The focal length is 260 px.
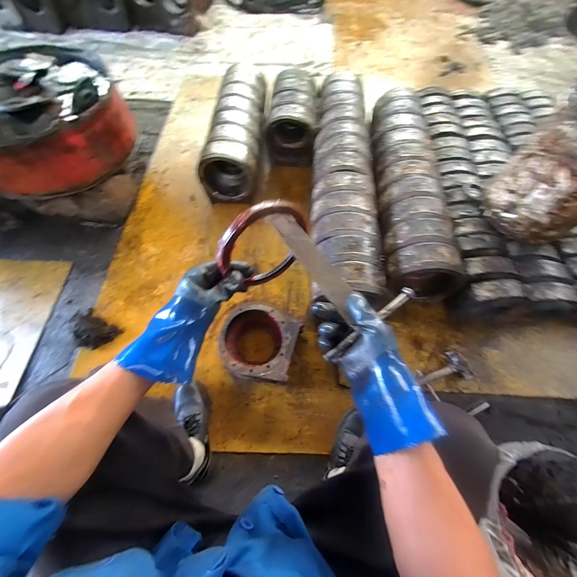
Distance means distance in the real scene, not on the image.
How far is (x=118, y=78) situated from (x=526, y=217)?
2.02m

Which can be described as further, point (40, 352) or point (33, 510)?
point (40, 352)

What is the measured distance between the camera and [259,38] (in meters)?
1.69

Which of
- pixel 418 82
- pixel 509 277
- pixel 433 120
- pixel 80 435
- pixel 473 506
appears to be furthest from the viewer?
pixel 418 82

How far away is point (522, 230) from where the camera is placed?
78.9cm

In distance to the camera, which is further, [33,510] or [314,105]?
[314,105]

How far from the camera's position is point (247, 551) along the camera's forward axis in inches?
12.73

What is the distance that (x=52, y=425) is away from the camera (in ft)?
0.92

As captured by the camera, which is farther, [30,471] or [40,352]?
[40,352]

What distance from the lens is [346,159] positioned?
3.029 feet

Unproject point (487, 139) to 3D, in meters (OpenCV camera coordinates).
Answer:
(0.800, -0.598, 1.039)

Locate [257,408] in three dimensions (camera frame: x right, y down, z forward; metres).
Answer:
(-0.091, 0.358, 0.770)

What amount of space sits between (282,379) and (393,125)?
103.3cm

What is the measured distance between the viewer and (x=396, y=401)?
0.986 feet

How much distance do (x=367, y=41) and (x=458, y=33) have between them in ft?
2.10

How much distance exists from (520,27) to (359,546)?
291.9 cm

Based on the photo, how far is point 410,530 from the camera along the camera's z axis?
283 mm

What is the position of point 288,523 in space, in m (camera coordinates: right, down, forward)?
(0.000, 0.372, 0.409)

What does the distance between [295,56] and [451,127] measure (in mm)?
1147

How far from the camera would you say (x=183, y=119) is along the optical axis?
1.23 meters

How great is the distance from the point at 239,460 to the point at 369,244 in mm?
723

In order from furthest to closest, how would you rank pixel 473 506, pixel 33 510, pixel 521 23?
pixel 521 23
pixel 473 506
pixel 33 510

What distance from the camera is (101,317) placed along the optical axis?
851mm
